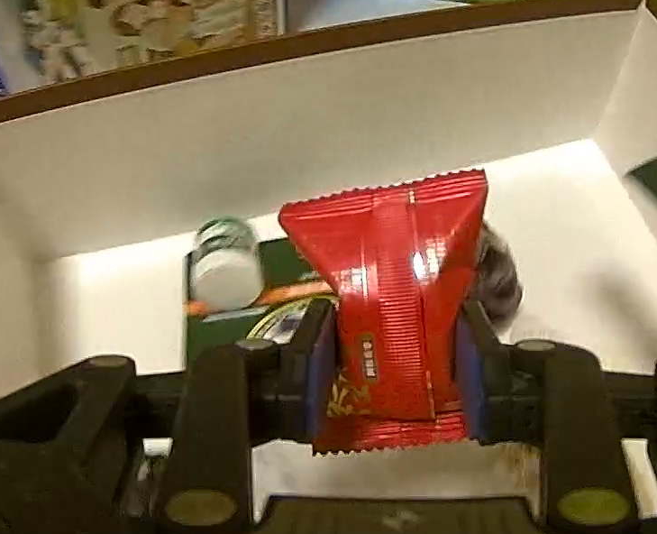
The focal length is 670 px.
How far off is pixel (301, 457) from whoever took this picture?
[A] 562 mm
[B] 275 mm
[B] 275 mm
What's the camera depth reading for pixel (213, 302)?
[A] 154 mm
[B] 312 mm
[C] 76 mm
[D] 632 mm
[B] 312 mm
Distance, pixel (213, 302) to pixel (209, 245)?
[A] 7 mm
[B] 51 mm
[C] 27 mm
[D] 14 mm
[C] 27 mm
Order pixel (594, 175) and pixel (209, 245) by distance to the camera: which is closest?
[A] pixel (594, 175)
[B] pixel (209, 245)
[B] pixel (209, 245)
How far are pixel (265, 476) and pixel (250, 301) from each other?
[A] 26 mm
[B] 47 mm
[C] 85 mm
[C] 85 mm
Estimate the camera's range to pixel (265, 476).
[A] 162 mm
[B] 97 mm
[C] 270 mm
[C] 270 mm
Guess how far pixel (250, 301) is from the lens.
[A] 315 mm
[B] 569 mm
[A] 315 mm
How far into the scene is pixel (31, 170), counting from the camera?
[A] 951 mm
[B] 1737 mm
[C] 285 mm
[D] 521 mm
[C] 285 mm
